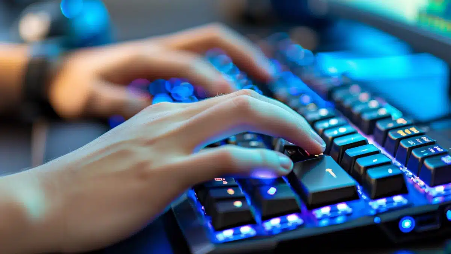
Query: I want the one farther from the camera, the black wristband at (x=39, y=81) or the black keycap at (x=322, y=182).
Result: black wristband
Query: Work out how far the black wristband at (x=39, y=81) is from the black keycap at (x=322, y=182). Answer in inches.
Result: 9.1
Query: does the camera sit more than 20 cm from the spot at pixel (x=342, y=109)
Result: Yes.
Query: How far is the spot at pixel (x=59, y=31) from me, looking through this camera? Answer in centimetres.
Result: 43.3
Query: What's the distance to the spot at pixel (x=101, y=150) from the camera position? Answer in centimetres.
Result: 29.6
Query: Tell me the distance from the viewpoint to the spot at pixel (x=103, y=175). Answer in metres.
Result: 0.284
